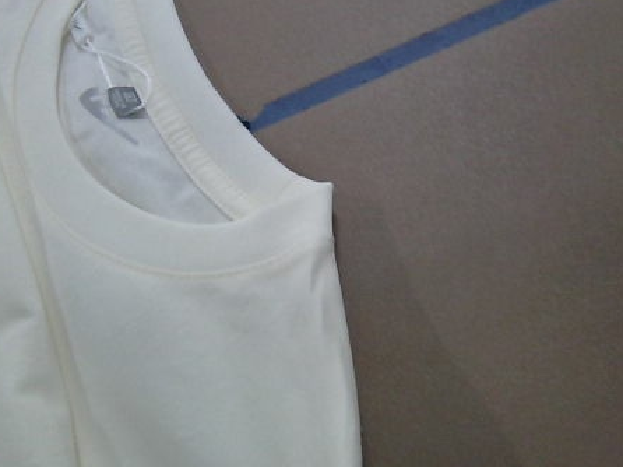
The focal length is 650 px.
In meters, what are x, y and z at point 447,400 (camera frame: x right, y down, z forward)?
(0.043, 0.053, 0.203)

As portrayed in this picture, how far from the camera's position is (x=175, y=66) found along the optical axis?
0.887 ft

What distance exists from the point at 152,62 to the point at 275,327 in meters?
0.13

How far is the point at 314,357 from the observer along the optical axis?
0.21m

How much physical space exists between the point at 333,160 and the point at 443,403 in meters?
0.10

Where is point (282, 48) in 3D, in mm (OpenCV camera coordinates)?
(-12, -76, 269)

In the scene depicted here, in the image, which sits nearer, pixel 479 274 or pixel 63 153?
pixel 479 274

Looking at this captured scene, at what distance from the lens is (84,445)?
0.22m

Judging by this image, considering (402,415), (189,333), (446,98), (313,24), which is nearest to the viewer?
(402,415)

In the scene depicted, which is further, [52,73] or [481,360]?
[52,73]

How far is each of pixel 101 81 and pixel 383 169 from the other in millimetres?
129

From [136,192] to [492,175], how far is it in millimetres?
134

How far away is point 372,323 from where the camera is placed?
217 millimetres

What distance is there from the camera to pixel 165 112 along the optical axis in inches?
10.32

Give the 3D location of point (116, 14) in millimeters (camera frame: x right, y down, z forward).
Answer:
(-87, -97, 289)

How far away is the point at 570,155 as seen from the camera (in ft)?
0.75

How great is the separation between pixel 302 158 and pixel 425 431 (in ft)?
0.35

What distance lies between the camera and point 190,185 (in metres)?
0.25

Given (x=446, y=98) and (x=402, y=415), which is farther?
(x=446, y=98)

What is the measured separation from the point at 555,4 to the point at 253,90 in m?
0.12

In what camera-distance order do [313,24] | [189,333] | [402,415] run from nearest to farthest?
[402,415] < [189,333] < [313,24]

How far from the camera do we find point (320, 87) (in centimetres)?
25.8

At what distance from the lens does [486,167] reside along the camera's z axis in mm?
231
